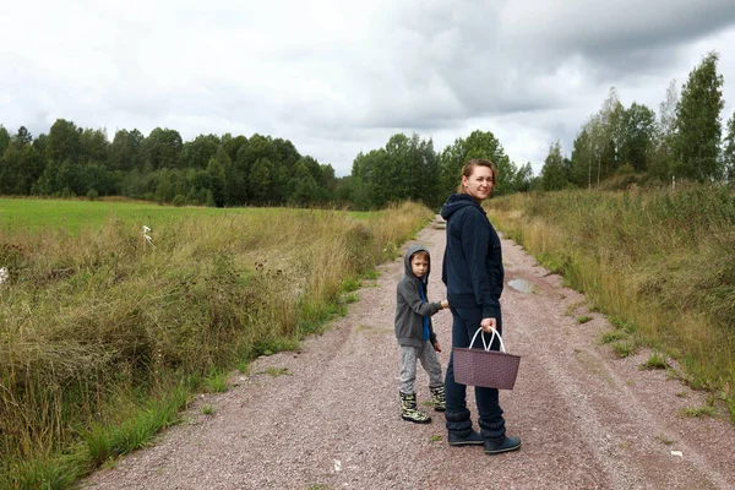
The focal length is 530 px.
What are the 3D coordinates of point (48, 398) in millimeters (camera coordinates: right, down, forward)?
(-2894, 1394, 4809)

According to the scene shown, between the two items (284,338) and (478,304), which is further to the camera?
(284,338)

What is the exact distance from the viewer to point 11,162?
78.2m

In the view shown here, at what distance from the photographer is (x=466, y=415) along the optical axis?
388 cm

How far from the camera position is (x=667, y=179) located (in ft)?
130

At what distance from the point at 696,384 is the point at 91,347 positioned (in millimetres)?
5970

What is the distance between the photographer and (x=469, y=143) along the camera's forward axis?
2894 inches

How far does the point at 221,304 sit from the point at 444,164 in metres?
73.6

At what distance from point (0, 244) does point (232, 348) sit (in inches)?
280

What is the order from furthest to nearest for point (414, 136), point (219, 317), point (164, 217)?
point (414, 136)
point (164, 217)
point (219, 317)

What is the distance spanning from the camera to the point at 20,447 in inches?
162

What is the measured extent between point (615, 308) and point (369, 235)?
32.4 feet

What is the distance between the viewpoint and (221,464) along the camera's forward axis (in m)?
3.66

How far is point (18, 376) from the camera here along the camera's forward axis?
188 inches

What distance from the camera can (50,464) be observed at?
11.5 feet

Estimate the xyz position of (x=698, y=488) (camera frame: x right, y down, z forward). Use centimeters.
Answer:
(203, 149, 325)

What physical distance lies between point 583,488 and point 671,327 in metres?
3.99

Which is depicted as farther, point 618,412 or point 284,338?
point 284,338

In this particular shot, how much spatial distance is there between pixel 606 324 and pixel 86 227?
40.7 ft

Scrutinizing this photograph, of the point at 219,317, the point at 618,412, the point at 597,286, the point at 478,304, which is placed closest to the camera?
the point at 478,304

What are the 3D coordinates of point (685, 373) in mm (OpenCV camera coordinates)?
(3129, 1260, 5219)

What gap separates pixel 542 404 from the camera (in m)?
4.68

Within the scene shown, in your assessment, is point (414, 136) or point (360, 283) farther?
point (414, 136)
